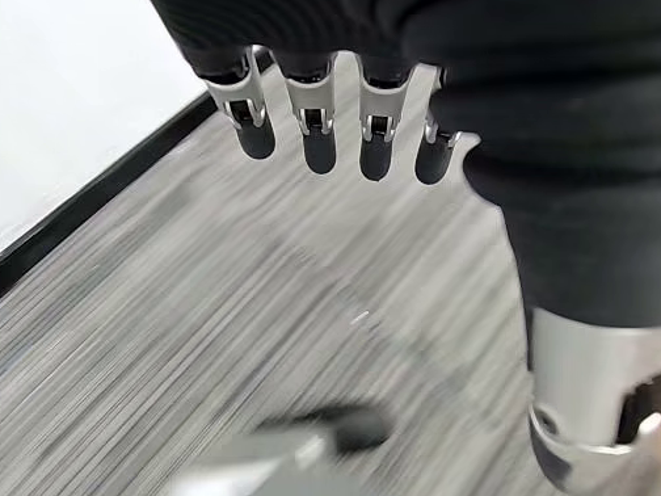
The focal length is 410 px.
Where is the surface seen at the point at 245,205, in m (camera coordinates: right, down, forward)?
(-0.131, -0.066, 0.651)

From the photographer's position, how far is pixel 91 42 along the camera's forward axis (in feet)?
1.520

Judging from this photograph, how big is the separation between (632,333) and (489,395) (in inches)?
23.96

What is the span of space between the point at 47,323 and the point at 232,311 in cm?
23.9

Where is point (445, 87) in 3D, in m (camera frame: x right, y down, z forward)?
(0.017, -0.024, 0.063)

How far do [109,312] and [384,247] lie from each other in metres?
0.410

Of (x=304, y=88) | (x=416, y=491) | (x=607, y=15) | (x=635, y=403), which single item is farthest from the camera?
(x=416, y=491)

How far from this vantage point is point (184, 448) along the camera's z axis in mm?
535

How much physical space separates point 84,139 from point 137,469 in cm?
42.2

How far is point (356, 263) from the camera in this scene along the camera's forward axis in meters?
0.642

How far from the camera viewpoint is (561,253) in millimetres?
56

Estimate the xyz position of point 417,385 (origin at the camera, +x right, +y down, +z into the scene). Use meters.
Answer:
(0.128, 0.201, 0.590)

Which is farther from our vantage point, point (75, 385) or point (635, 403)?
point (75, 385)

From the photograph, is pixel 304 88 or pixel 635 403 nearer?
pixel 635 403

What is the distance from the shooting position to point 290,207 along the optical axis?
2.160ft

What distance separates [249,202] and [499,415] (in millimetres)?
495

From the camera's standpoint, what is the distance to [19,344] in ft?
1.808

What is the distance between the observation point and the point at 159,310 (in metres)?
0.586

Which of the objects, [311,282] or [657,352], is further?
[311,282]

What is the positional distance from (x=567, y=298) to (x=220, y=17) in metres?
0.077

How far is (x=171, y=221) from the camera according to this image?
62.8cm

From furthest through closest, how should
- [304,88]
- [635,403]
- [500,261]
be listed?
[500,261] > [304,88] > [635,403]

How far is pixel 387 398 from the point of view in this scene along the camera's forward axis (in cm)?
57.9
